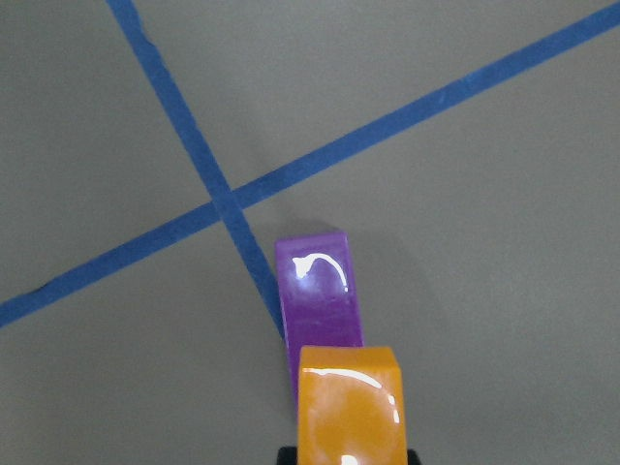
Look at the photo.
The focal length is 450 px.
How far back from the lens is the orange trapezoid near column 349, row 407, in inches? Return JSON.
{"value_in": 5.4}
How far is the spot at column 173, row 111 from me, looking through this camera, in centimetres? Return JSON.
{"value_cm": 20.5}
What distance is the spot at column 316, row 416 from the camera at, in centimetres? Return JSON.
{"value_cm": 13.6}
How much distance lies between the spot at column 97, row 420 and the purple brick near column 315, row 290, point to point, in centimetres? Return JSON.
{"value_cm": 12.8}
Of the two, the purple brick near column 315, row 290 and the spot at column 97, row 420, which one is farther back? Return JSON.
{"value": "spot at column 97, row 420"}
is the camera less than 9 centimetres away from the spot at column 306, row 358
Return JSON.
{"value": false}
